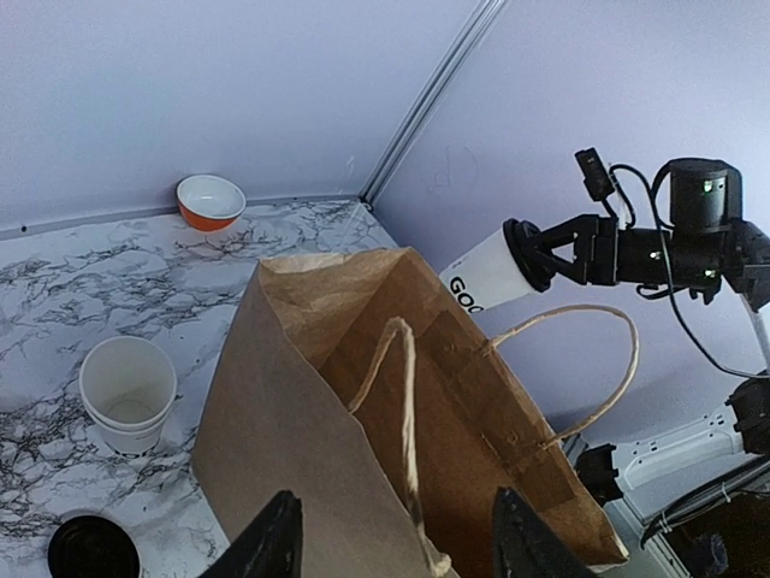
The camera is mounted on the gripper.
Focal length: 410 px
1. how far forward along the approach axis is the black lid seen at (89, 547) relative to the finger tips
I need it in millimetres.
About 74 millimetres, forward only.
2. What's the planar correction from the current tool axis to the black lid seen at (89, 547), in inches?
Move the gripper 11.3 inches left and 9.3 inches down.
